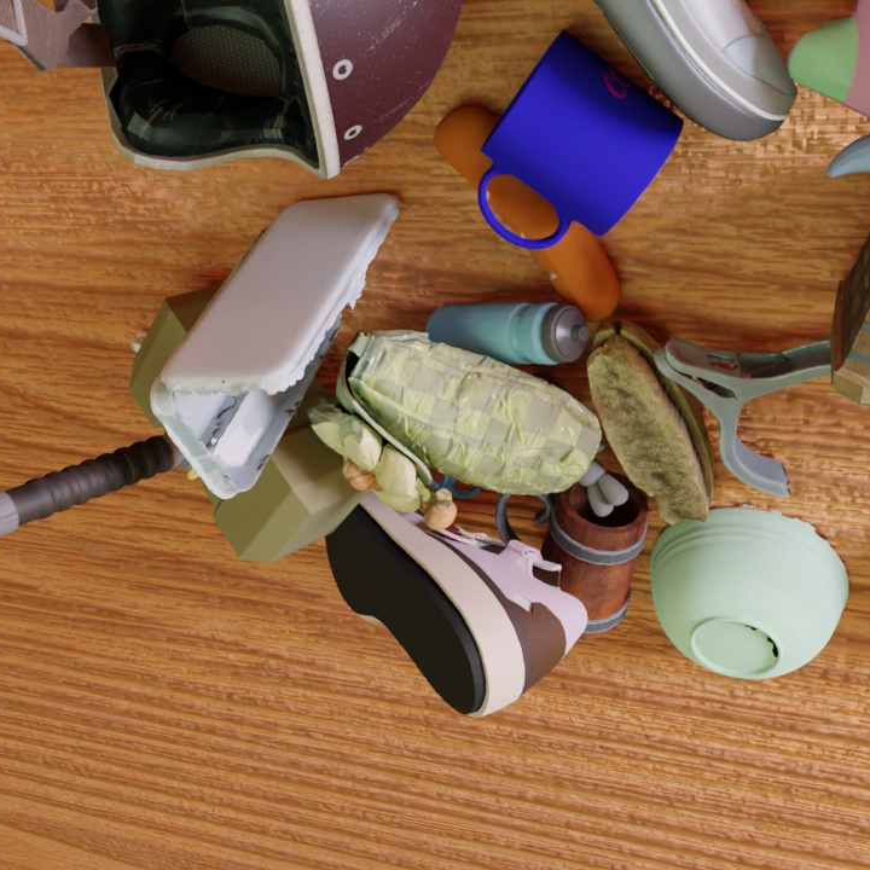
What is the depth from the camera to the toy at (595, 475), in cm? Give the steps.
Edge pixels: (536, 371), (615, 509)
Real span parallel to the image plane: about 11.4 cm
Span in the image = sqrt((615 - 536)^2 + (509 - 371)^2) = 159 px
Focal length: about 1110 px
Depth = focal length * real span / span in the image = 1110 * 11.4 / 159 = 79.6 cm
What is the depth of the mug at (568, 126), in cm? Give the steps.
Edge pixels: (626, 76), (504, 240)
Real span parallel to the image plane: about 11.5 cm
Span in the image = sqrt((626 - 504)^2 + (240 - 76)^2) = 204 px
Depth = focal length * real span / span in the image = 1110 * 11.5 / 204 = 62.6 cm
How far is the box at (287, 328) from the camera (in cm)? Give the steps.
Edge pixels: (382, 193), (213, 495)
Real span parallel to the image plane: about 22.2 cm
Span in the image = sqrt((382 - 213)^2 + (495 - 193)^2) = 346 px
Depth = focal length * real span / span in the image = 1110 * 22.2 / 346 = 71.2 cm
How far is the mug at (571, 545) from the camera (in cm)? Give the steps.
Edge pixels: (585, 489), (585, 632)
Real span parallel to the image plane: about 11.0 cm
Span in the image = 632 - 489 = 143 px
Depth = focal length * real span / span in the image = 1110 * 11.0 / 143 = 85.4 cm
